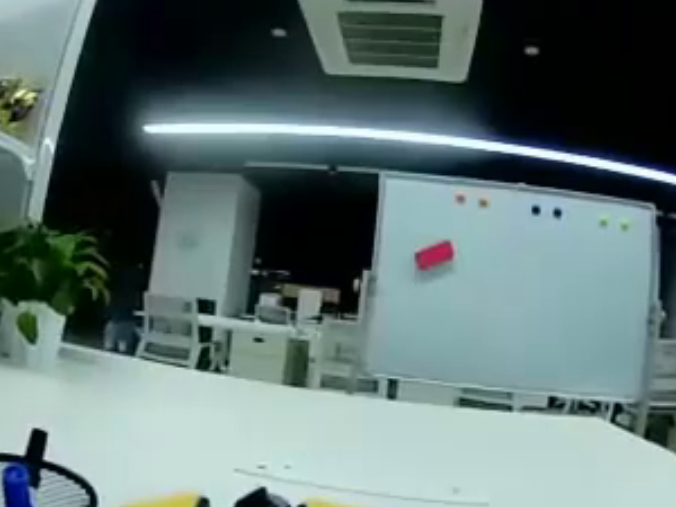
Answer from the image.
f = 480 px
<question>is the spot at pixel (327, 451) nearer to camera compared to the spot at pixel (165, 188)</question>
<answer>Yes.</answer>
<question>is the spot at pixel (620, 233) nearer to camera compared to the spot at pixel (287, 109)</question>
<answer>Yes.</answer>
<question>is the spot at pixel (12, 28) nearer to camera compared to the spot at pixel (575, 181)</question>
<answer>Yes.</answer>
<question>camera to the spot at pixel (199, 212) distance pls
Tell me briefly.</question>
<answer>5.36 m, roughly.</answer>
